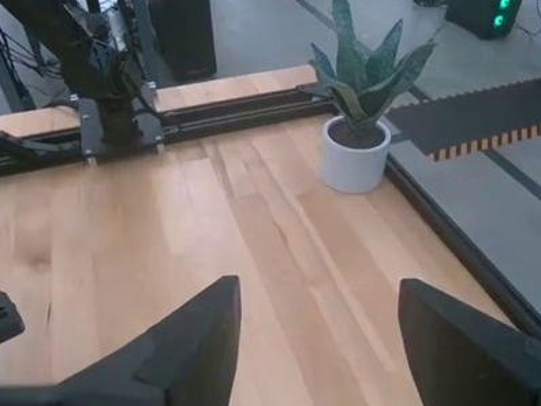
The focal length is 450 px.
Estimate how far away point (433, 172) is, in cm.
213.6
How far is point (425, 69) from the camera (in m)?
2.94
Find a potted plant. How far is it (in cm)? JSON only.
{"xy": [366, 79], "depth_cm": 54.9}
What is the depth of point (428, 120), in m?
2.47
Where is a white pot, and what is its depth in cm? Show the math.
Position in the image: (351, 170)
Opposite edges: (322, 151), (384, 160)
Apparent span = √((384 − 322)² + (160 − 151)²) = 63 px
True span ≈ 8.8 cm
Distance from the camera = focal length × true span / apparent span = 450 × 8.8 / 63 = 62.9 cm
